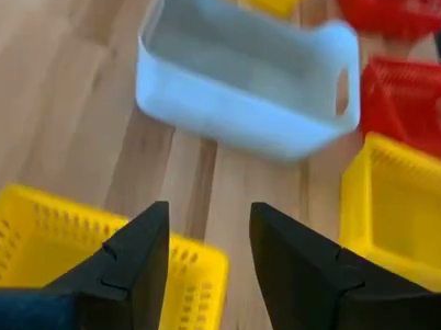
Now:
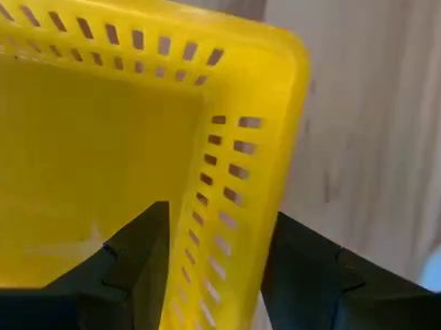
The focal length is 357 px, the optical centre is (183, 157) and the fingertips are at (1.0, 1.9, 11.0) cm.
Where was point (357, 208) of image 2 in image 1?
out of view
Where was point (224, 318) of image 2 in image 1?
out of view
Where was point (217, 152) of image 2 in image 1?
[190, 304]
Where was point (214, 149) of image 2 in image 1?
[188, 302]
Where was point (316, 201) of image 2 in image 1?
out of view
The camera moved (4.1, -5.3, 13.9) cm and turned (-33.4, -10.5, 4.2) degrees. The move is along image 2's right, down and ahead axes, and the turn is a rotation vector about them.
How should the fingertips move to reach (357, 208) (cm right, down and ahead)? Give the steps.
Match in image 1: out of view, so can't triangulate
Depth ~ 14.7 cm
Right of the camera = (x - centre x) * depth / focal length = (357 - 183) * 14.7 / 357 = 7.2 cm
Down from the camera = (y - centre y) * depth / focal length = (208 - 157) * 14.7 / 357 = 2.1 cm
From the fingertips = (right, down, depth) - fingertips = (7.2, 2.1, 14.7) - (1.0, 1.9, 11.0) = (6.2, 0.2, 3.7) cm
Is that point where the fingertips would close? no
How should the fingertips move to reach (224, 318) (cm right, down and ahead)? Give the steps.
Match in image 1: out of view, so can't triangulate
Depth ~ 9.0 cm
Right of the camera = (x - centre x) * depth / focal length = (224 - 183) * 9.0 / 357 = 1.0 cm
Down from the camera = (y - centre y) * depth / focal length = (318 - 157) * 9.0 / 357 = 4.1 cm
From the fingertips = (right, down, depth) - fingertips = (1.0, 4.1, 9.0) - (1.0, 1.9, 11.0) = (0.0, 2.2, -2.0) cm
Is that point where the fingertips would close? maybe
